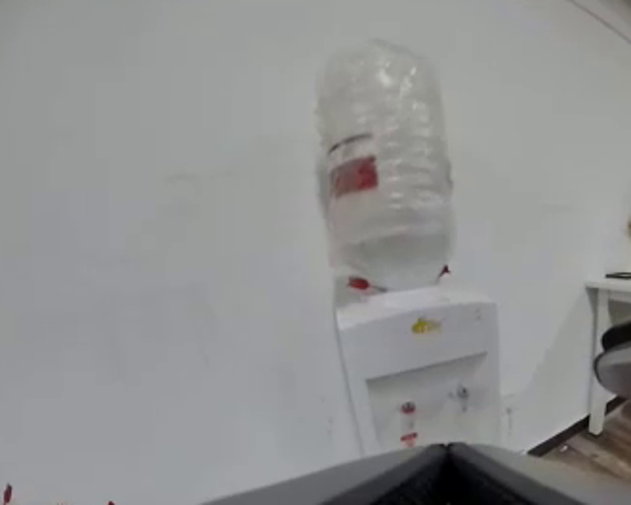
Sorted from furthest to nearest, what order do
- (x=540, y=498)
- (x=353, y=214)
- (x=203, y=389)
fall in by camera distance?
1. (x=203, y=389)
2. (x=353, y=214)
3. (x=540, y=498)

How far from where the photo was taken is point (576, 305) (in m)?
0.76

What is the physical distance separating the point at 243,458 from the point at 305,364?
1.055ft

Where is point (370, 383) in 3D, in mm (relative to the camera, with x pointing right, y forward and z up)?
(82, 447, -220)

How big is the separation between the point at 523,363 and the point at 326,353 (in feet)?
2.21

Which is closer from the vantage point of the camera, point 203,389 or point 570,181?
point 203,389

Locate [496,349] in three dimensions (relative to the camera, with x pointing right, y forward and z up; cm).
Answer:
(32.5, 43.3, -17.7)

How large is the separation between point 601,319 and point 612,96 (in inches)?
42.54

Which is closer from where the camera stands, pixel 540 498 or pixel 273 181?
pixel 540 498

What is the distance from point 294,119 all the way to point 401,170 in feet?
1.20

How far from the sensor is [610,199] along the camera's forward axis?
2.581 ft

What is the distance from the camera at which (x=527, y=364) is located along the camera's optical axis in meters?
0.74

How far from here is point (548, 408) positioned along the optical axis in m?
0.74

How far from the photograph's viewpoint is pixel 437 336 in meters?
0.44

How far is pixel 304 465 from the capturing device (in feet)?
2.29

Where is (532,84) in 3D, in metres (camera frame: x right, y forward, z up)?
(0.691, 0.773, 0.648)

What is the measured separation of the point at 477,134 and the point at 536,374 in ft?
2.83

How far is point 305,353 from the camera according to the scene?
2.342 feet

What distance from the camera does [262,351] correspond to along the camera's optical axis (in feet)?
2.33

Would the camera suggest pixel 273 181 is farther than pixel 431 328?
Yes

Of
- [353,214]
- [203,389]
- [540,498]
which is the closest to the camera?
[540,498]

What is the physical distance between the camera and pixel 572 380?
0.75m

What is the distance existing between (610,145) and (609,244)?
462 millimetres
